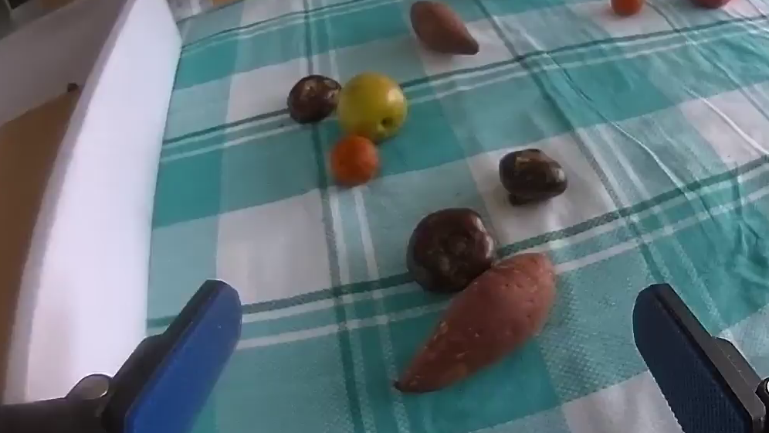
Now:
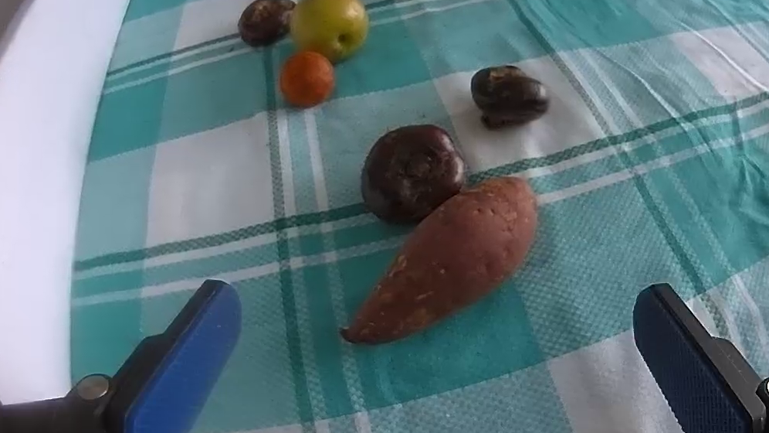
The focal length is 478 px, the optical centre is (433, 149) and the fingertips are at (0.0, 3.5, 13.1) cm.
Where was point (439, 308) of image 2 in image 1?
[474, 363]
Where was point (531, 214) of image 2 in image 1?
[550, 285]
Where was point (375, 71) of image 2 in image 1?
[415, 150]
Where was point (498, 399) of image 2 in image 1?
out of view
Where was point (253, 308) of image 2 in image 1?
[316, 363]
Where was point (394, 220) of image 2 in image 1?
[436, 290]
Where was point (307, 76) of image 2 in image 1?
[355, 160]
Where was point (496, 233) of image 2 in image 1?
[520, 304]
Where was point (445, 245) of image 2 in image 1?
[478, 314]
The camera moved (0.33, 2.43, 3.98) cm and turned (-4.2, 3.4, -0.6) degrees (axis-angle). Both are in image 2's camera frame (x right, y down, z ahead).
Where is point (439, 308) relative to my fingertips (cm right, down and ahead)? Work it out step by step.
Match in image 1: (474, 363)
Lens distortion: too large to triangulate
Depth ≈ 17.2 cm
Right of the camera ≈ 0.2 cm
Down from the camera ≈ 5.9 cm
From the fingertips = (right, down, depth) - fingertips = (0.2, 5.9, 17.2) - (0.0, 3.5, 13.1) = (0.2, 2.4, 4.1) cm
Would closing now pinch that exact spot? no
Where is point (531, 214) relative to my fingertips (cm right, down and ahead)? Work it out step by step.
Match in image 1: (550, 285)
Lens distortion: too large to triangulate
Depth ≈ 19.1 cm
Right of the camera = (x - centre x) * depth / focal length = (531 - 433) * 19.1 / 478 = 3.9 cm
Down from the camera = (y - centre y) * depth / focal length = (214 - 149) * 19.1 / 478 = 2.6 cm
From the fingertips = (right, down, depth) - fingertips = (3.9, 2.6, 19.1) - (0.0, 3.5, 13.1) = (3.9, -0.9, 6.0) cm
Would closing now pinch that exact spot? no
